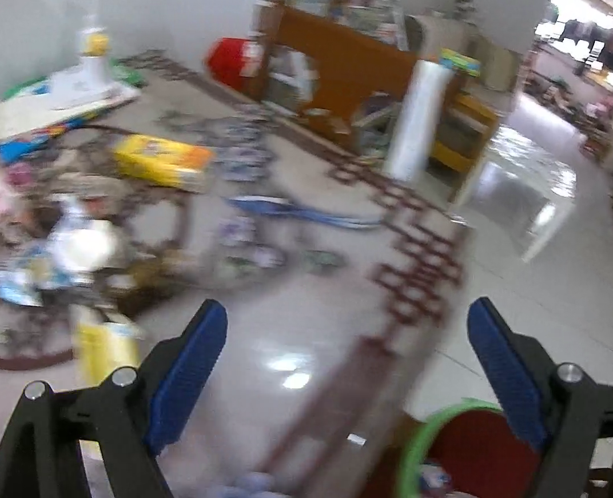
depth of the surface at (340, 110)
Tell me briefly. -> The surface at (340, 110) is at a depth of 24.2 inches.
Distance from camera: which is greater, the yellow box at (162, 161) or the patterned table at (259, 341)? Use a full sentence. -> Of the yellow box at (162, 161) and the patterned table at (259, 341), the camera is farther from the yellow box.
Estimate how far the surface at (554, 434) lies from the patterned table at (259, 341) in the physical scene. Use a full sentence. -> The 3D distance between the patterned table at (259, 341) and the surface at (554, 434) comes to 11.8 inches.
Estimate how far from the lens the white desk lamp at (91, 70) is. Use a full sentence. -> Judging by eye, the white desk lamp at (91, 70) is 19.2 inches from the camera.
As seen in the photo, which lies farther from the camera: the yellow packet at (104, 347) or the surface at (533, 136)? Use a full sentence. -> Depth comparison of the yellow packet at (104, 347) and the surface at (533, 136): the farther is the surface at (533, 136).
